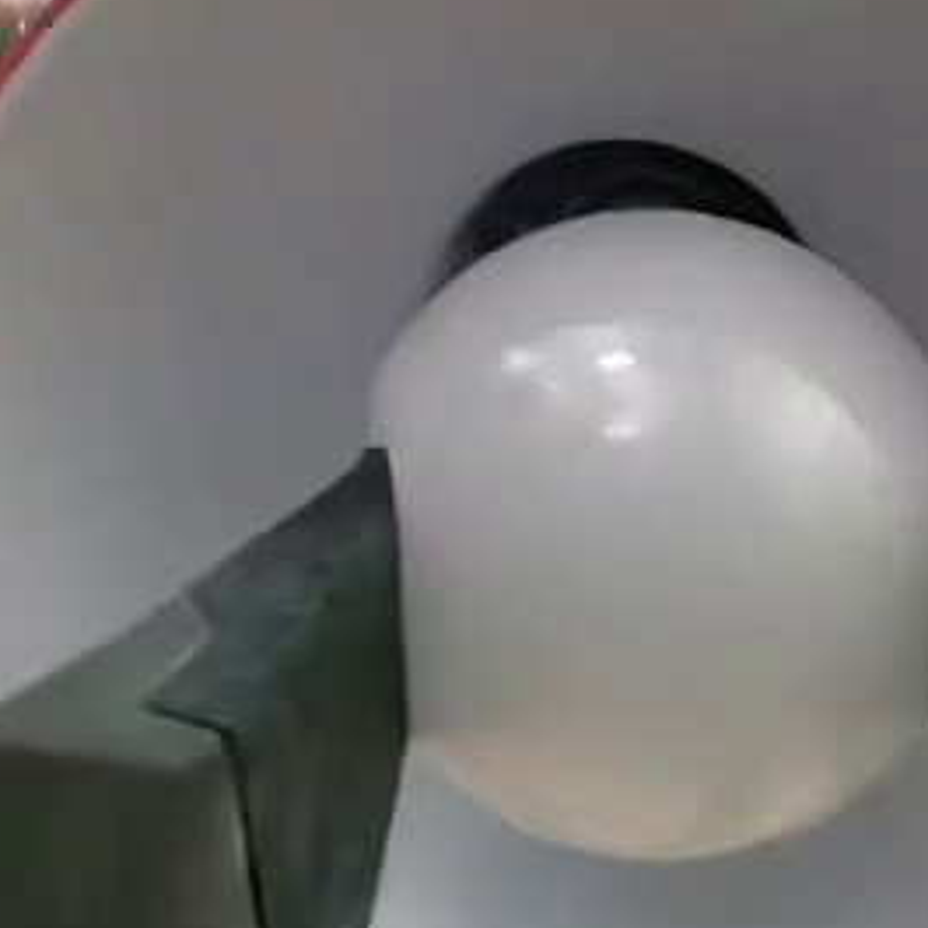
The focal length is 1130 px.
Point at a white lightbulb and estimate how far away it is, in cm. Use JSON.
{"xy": [663, 407], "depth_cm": 9.0}
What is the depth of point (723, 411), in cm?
9.0
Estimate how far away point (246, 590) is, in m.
0.077
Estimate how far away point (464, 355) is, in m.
0.096
